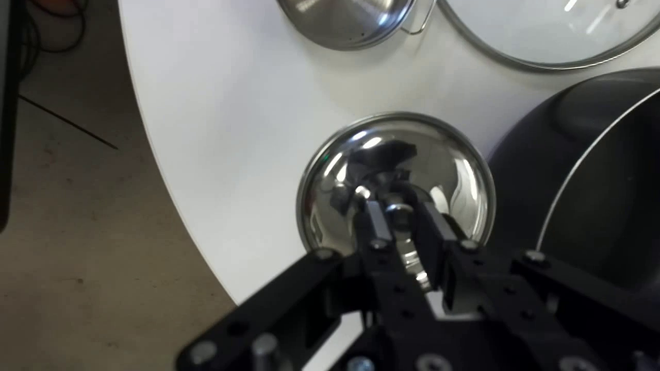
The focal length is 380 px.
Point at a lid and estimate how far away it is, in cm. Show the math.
Pixel: (399, 147)
Opposite edges: (298, 189), (490, 173)
Size in the image = sqrt((490 - 298)**2 + (189 - 173)**2) = 193 px
Actual size ~ 9.7 cm
Distance from the camera = focal length * actual size / size in the image = 380 * 9.7 / 193 = 19.1 cm
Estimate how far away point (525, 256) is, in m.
0.120
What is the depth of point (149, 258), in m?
1.119
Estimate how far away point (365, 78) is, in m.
0.298
